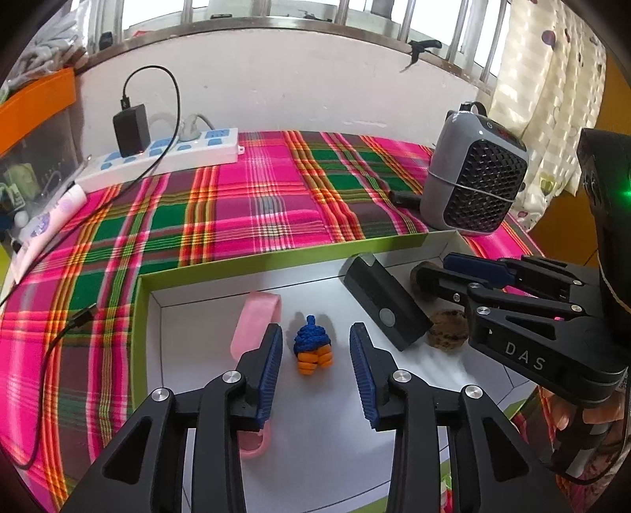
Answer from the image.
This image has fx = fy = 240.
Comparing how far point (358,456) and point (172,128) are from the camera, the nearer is point (358,456).
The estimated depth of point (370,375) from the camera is 0.079 meters.
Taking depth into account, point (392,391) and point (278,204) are 0.196 meters apart.
